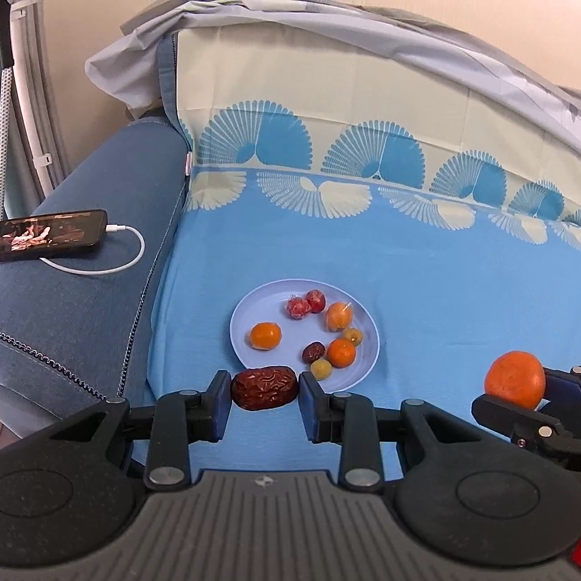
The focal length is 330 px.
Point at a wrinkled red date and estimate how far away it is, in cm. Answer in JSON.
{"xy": [265, 388], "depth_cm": 13.8}
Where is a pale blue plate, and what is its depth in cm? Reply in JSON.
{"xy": [265, 303], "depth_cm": 47.1}
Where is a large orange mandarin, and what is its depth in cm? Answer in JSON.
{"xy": [515, 376], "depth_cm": 13.3}
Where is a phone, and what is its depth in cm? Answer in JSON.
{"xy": [48, 234], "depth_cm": 30.4}
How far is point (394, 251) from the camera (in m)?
0.59
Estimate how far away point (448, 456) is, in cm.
6.0
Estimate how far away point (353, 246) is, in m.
0.60
